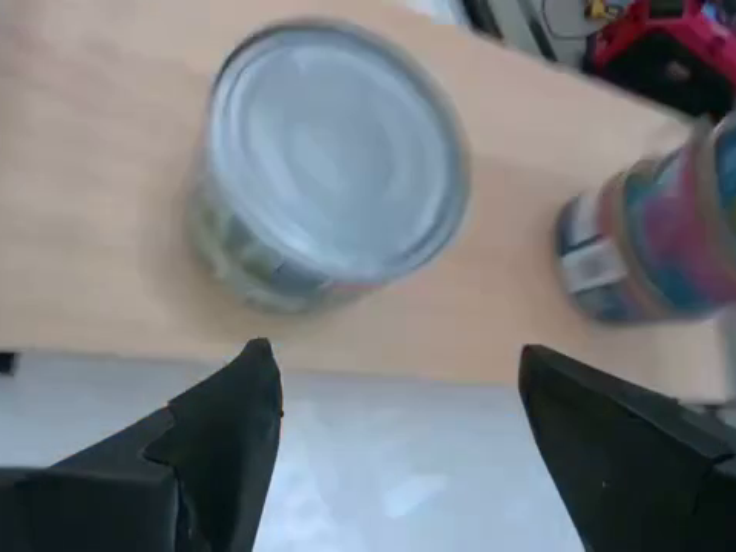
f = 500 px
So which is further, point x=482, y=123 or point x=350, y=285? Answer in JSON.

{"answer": "point x=482, y=123"}

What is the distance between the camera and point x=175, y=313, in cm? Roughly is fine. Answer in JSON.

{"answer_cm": 19}

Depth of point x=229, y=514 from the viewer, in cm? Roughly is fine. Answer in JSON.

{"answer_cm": 7}

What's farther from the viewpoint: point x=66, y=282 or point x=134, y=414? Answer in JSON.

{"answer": "point x=134, y=414"}

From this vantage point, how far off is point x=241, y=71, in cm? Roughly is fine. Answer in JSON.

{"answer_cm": 15}

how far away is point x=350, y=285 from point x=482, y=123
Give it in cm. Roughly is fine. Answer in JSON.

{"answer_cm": 17}

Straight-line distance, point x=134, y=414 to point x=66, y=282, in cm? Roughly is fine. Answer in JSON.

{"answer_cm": 16}

